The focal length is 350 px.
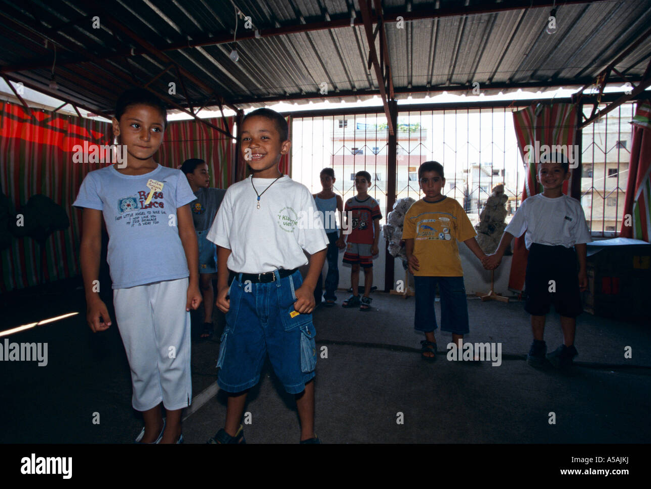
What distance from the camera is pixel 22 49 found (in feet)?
16.6

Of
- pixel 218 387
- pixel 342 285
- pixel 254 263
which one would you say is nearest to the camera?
pixel 254 263

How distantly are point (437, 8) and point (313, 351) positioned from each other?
4307 mm

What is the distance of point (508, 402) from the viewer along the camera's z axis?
2343 millimetres

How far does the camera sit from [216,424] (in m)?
2.06

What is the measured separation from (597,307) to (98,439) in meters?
5.56

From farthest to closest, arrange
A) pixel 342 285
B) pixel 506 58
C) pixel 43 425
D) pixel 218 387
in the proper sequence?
pixel 342 285 > pixel 506 58 > pixel 218 387 > pixel 43 425

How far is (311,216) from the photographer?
1640 millimetres

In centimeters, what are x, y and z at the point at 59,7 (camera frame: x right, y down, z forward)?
(-321, -285, 420)

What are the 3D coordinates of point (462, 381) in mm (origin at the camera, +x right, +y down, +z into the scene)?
(1040, 1039, 2661)

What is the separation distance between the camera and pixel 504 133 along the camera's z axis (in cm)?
607

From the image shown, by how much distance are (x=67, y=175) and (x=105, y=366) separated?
19.1ft

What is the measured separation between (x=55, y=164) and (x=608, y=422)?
28.8ft

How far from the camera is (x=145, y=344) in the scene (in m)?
1.66

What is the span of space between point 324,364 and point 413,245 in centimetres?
131

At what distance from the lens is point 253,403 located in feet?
7.65

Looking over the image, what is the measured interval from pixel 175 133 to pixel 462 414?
7.72 metres

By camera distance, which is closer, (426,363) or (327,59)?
(426,363)

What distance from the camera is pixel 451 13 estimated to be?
3.97m

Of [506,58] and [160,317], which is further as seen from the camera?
[506,58]

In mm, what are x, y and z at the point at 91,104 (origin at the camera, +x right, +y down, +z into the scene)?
(-4839, -2895, 7212)

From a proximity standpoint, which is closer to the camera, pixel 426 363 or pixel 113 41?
pixel 426 363

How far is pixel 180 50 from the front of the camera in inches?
201
